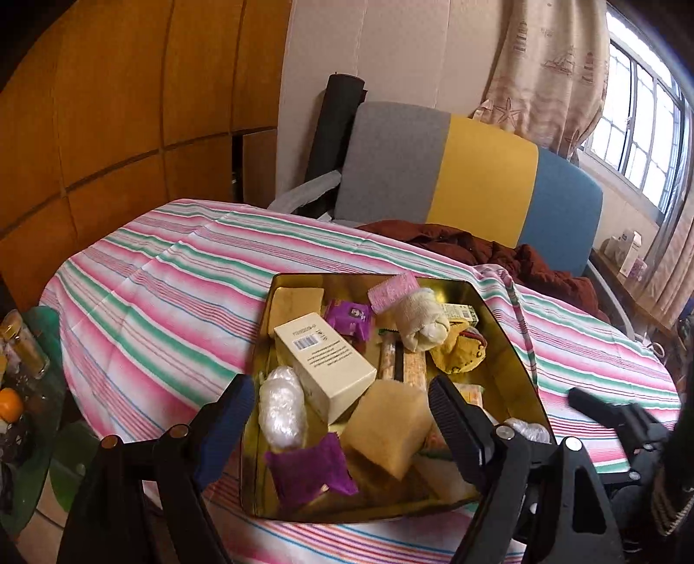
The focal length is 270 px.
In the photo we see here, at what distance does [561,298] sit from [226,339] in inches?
29.28

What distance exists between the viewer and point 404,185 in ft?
3.087

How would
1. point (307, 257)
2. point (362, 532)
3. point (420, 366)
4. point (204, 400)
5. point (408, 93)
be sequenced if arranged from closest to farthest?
point (362, 532) < point (204, 400) < point (420, 366) < point (307, 257) < point (408, 93)

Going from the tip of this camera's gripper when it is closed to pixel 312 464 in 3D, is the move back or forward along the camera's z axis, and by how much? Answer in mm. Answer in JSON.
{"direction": "forward", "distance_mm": 45}

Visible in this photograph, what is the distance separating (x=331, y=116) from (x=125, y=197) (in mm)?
891

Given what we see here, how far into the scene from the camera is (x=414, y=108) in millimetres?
817

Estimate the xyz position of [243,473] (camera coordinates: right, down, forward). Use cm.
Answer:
(-6.8, 11.9, 15.1)

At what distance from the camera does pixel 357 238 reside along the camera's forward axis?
53.1 cm

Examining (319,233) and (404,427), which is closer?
(404,427)

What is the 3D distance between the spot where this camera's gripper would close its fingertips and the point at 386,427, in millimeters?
79

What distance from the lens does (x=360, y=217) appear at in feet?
3.472

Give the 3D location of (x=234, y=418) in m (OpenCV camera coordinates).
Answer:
(-0.041, 0.044, 0.090)

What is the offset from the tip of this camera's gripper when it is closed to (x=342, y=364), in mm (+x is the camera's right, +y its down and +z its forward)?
(2, 18, 97)

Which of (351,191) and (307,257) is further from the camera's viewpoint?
(351,191)

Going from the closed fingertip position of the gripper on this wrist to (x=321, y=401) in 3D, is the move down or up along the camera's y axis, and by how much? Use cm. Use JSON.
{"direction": "down", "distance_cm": 4.8}

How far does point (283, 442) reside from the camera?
0.632ft

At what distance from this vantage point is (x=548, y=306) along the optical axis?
437 mm

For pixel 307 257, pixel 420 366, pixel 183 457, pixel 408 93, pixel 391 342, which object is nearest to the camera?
pixel 183 457

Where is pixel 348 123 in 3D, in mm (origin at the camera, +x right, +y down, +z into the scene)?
(35, -789, 977)

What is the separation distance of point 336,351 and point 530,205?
100.3cm

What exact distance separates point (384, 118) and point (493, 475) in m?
1.140

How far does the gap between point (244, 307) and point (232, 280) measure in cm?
6.7

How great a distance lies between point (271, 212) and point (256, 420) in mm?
523

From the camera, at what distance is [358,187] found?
1.007 metres

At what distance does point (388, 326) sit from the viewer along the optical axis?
0.344m

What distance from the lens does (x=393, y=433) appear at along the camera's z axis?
171 mm
